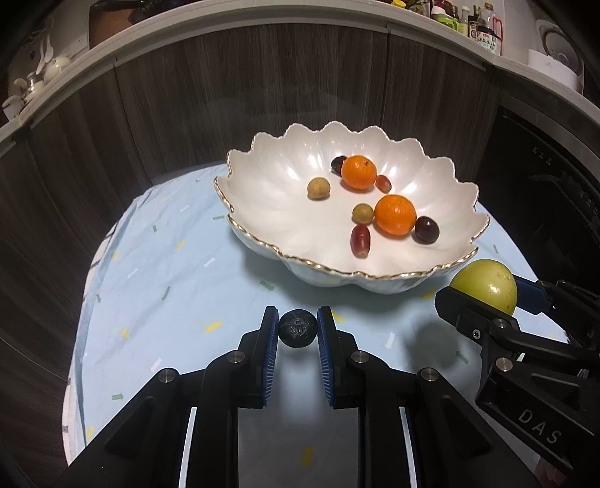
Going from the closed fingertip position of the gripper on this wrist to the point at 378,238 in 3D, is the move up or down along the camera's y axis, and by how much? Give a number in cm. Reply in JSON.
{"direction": "up", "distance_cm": 5.2}

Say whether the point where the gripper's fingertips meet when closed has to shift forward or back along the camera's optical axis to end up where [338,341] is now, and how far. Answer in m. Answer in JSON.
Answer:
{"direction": "back", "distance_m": 0.043}

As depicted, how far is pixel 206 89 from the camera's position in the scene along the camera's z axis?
0.354m

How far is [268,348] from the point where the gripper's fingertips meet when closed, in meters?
0.048

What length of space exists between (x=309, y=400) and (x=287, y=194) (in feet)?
0.751

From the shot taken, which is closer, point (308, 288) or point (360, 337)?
point (360, 337)

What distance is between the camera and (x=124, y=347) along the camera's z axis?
0.153 m

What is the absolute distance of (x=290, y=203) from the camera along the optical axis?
0.272 metres

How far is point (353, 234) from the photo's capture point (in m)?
0.216

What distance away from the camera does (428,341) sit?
0.161m

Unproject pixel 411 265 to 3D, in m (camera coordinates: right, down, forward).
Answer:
(0.110, 0.009, 0.203)

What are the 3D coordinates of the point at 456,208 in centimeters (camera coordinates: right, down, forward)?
(18.4, -5.4, 21.5)

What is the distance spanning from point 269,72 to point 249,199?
0.331 metres

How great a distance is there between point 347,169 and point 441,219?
0.427 feet

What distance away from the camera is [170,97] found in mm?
341

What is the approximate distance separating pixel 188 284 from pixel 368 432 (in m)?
0.201

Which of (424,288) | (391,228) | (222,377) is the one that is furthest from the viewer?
(391,228)

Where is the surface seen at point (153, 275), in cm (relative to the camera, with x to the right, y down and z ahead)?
(-15.0, 2.1, 20.8)

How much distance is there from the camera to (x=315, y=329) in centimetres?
11.7

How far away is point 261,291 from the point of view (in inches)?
7.83

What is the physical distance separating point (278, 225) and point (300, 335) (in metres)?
0.151

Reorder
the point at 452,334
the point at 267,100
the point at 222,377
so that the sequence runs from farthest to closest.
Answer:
the point at 267,100 → the point at 452,334 → the point at 222,377

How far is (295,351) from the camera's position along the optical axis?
6.42 inches

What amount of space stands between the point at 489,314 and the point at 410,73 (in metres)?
0.574

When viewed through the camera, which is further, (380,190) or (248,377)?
(380,190)

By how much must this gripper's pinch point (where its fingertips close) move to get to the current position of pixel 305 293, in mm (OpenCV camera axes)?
(8, -2, 67)

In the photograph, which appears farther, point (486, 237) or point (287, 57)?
point (287, 57)
